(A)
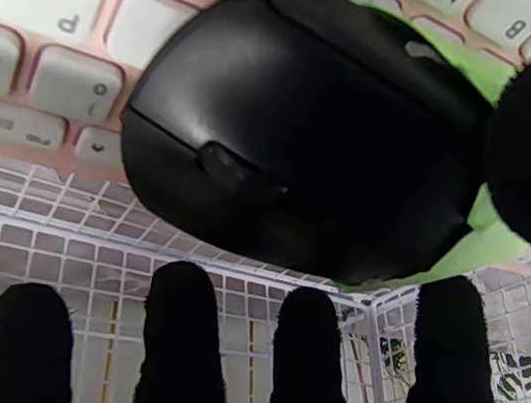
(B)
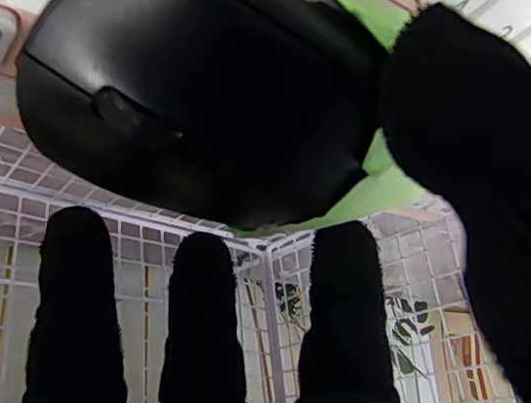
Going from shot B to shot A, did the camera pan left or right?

left

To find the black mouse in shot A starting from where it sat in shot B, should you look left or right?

right

